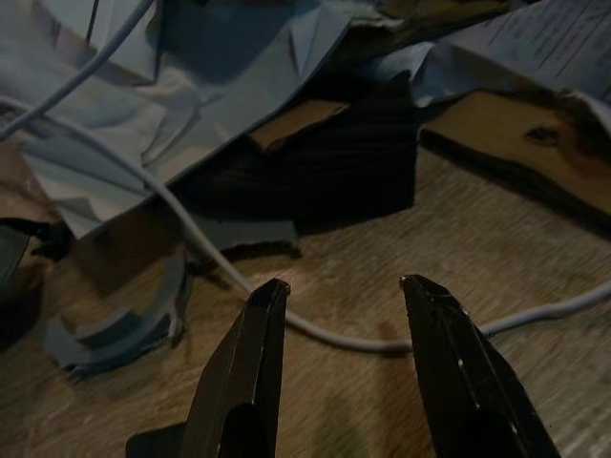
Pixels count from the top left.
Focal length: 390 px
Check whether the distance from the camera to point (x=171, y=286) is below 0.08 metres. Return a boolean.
False

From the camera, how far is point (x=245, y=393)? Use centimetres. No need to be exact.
Roughly 7 centimetres from the viewpoint.

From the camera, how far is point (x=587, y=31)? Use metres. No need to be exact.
0.17 metres.

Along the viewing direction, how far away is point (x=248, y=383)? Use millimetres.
71 millimetres from the camera.

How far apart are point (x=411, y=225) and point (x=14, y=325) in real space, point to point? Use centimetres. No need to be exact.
Estimated: 19 centimetres.

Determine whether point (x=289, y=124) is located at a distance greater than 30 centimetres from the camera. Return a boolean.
False

